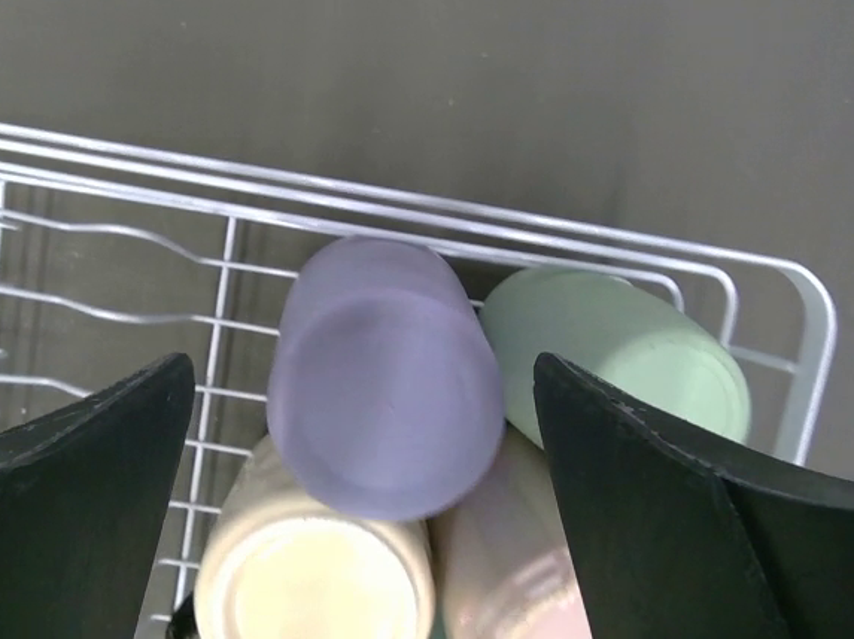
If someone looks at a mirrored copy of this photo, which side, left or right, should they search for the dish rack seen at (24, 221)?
Right
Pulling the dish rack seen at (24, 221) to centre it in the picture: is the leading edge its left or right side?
Right
